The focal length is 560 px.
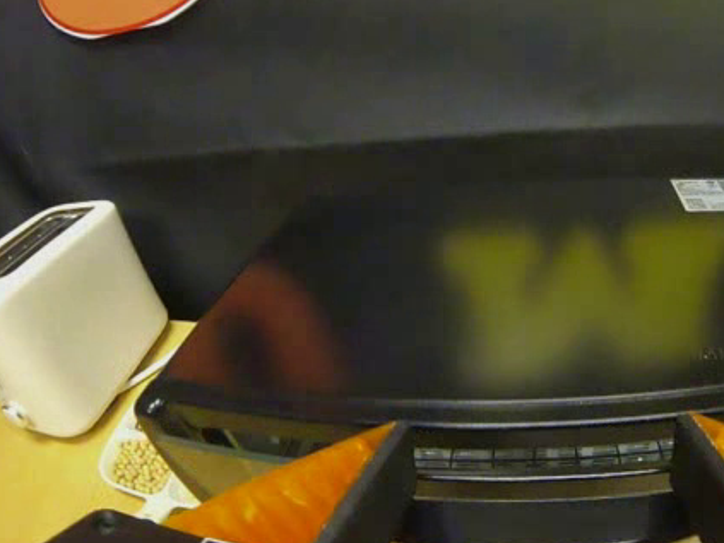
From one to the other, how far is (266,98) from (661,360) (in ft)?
1.469

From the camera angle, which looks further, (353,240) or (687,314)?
(353,240)

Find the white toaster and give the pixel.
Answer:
(48, 316)

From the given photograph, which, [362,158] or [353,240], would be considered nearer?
[353,240]

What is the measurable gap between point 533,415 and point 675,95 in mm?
420

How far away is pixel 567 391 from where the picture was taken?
15.5 cm

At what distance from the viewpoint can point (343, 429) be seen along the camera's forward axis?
0.167m

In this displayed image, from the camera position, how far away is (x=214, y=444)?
0.634 ft

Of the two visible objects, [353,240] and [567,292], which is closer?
[567,292]

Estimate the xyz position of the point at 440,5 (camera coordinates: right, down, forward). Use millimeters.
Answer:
(56, -263, 427)

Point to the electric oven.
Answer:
(553, 316)

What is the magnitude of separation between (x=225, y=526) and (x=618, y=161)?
0.475m

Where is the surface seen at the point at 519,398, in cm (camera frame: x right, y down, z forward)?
(4.5, 4.5, 15.8)

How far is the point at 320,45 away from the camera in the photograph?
464 millimetres

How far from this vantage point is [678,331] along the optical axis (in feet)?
0.538

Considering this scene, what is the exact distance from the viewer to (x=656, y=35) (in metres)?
0.391

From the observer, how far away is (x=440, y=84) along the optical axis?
18.16 inches

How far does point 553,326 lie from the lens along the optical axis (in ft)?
0.605

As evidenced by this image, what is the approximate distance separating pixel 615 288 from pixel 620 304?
1.2 cm
